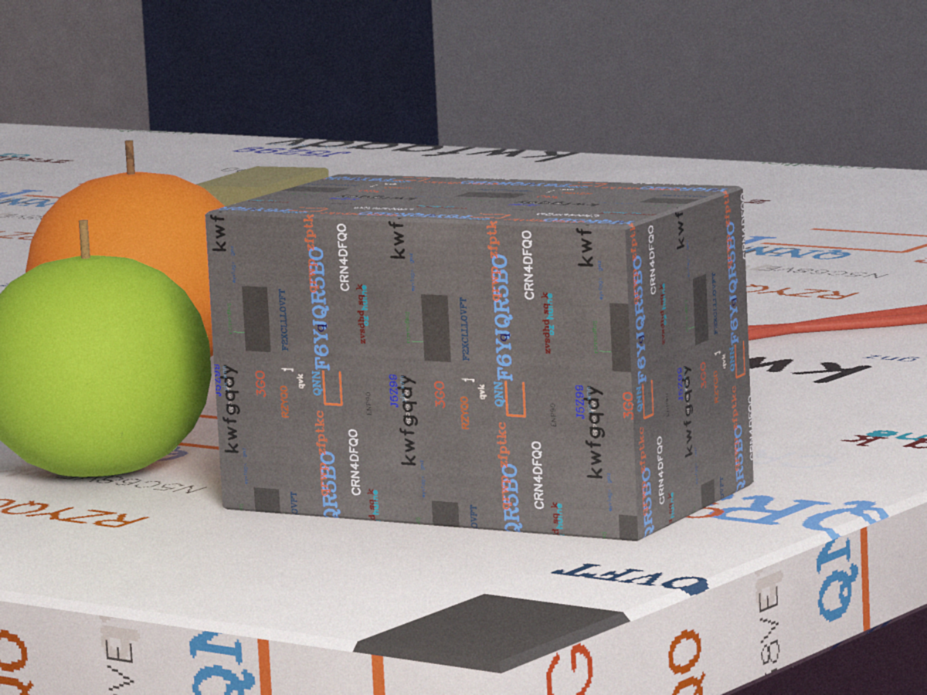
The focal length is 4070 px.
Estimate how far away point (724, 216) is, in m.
1.02
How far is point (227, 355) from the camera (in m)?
1.04
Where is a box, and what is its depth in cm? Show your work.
Location: (483, 352)
Edge pixels: (213, 349), (749, 365)
Size in pixels = sqrt((749 - 213)^2 + (365 - 349)^2) = 536 px
Physical size ≈ 13.6 cm
Distance from the camera = focal length * physical size / size in pixels = 4070 * 13.6 / 536 = 103.3 cm
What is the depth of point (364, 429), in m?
1.02
